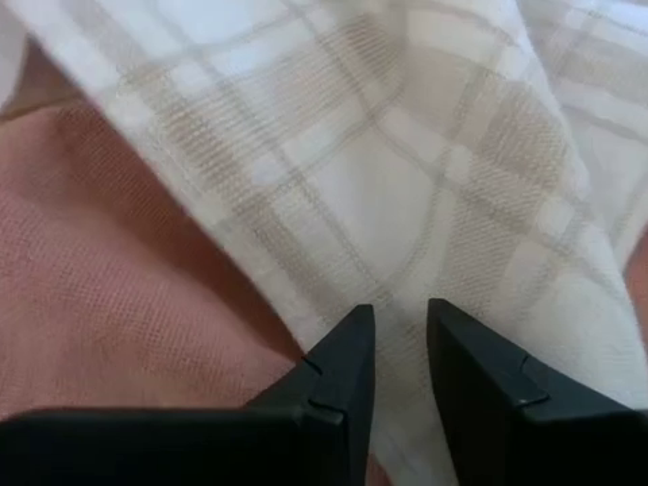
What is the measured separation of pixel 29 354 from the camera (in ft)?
0.337

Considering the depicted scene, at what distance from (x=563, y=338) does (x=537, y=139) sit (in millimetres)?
51

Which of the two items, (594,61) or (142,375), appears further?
(594,61)

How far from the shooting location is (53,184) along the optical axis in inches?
4.60

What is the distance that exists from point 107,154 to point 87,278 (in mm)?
35

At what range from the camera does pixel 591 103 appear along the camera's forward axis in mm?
133

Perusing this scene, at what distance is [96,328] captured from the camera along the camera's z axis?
0.104 meters

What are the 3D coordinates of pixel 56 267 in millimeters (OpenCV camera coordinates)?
(-63, 6, 107)

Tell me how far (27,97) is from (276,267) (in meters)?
0.102

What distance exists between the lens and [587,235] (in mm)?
102

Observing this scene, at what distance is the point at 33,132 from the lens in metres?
0.119

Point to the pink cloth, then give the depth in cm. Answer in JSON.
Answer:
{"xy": [70, 270], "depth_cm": 10.8}

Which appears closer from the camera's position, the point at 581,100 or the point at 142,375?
the point at 142,375

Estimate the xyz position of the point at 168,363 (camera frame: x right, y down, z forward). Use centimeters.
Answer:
(-3.6, 2.8, 10.4)

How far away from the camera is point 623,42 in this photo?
0.445ft

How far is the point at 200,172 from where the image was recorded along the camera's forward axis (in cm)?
11.0

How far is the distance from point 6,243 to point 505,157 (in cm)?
12.5
